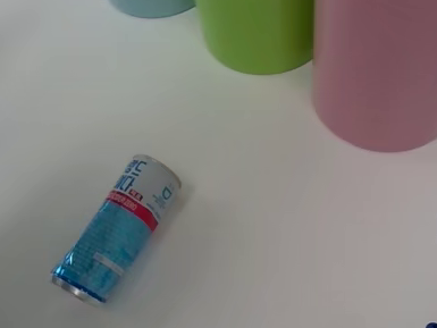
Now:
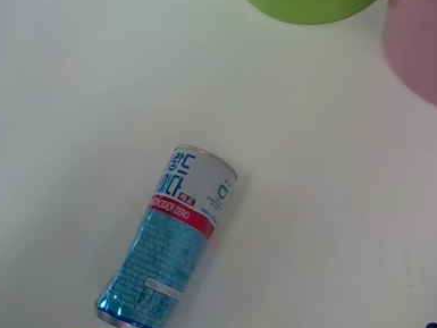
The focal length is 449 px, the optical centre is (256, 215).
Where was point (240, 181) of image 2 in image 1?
[183, 189]
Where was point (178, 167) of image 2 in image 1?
[132, 170]
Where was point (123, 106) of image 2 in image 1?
[97, 126]
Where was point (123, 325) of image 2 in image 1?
[72, 289]
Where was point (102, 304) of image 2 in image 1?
[57, 271]
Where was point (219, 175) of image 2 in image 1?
[165, 179]
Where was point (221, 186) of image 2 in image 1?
[166, 189]
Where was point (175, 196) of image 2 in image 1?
[126, 192]
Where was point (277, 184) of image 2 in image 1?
[214, 194]
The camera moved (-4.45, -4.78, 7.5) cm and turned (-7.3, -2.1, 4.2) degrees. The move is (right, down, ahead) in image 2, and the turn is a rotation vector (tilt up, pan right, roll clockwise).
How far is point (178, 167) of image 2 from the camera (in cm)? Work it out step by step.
Same point in image 1: (132, 170)
Lens distortion: small
With the camera's turn undone = (132, 170) rotated by (7.3, 2.1, -4.2) degrees = (142, 121)
Parallax in y = 121 - 167 = -46 px
Pixels from centre = 121 - 215 = -94 px
Depth = (focal length · move down - pixels from centre · move ahead) / parallax = (449 · (-4.78) - (-94) · 7.5) / (-46) = (-2146.22 - (-705)) / (-46) = -1441.22 / (-46) = 31.3 cm
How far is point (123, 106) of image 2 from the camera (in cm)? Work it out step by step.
Same point in image 1: (97, 126)
Lens distortion: small
With the camera's turn undone = (97, 126) rotated by (7.3, 2.1, -4.2) degrees = (102, 78)
Parallax in y = 78 - 106 = -28 px
Pixels from centre = 78 - 215 = -137 px
Depth = (focal length · move down - pixels from centre · move ahead) / parallax = (449 · (-4.78) - (-137) · 7.5) / (-28) = (-2146.22 - (-1027.5)) / (-28) = -1118.72 / (-28) = 40.0 cm
